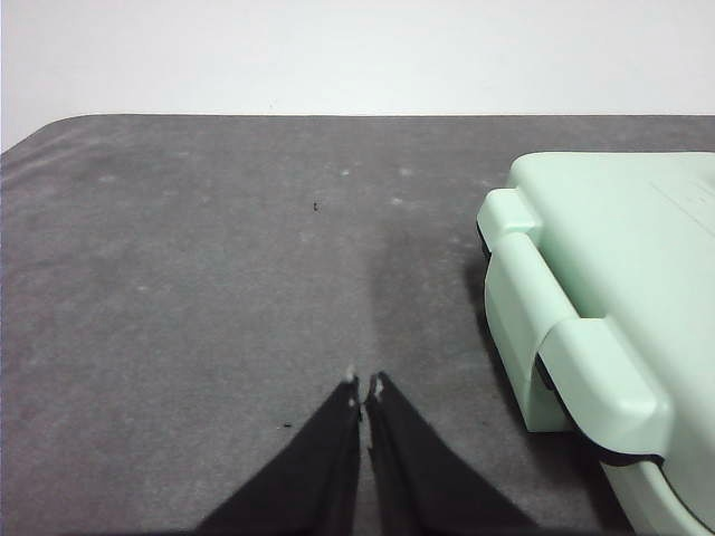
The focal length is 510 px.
1. Need depth of the surface at (674, 316) from the camera. No need to be exact.
8 in.
2. Need depth of the surface at (97, 384) from the camera. No need to be exact.
11 in.
3. Find the depth of the surface at (348, 312). No need to be exact.
13 in.
4. Who's closer to the camera, the surface at (265, 136) or the surface at (688, 222)?
The surface at (688, 222).
5. Check which of the surface at (74, 436) and the surface at (249, 321) is farther from the camera.
The surface at (249, 321).
